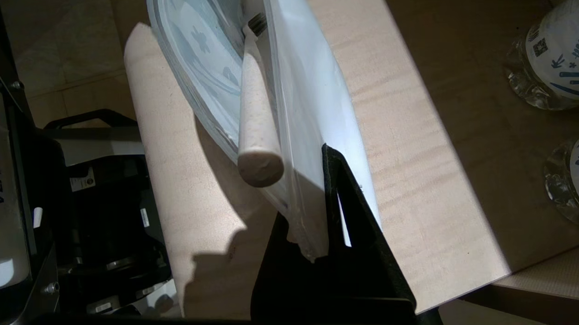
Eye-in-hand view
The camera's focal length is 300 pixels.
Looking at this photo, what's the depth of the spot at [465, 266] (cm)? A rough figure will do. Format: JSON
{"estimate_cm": 19}
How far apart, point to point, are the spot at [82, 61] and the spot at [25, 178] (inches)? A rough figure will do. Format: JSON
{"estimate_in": 34}
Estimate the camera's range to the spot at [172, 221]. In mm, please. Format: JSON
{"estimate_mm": 187}
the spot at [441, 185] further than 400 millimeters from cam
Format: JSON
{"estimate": false}
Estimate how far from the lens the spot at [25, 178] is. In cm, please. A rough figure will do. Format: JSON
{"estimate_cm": 29}
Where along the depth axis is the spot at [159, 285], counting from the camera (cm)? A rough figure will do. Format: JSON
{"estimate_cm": 65}
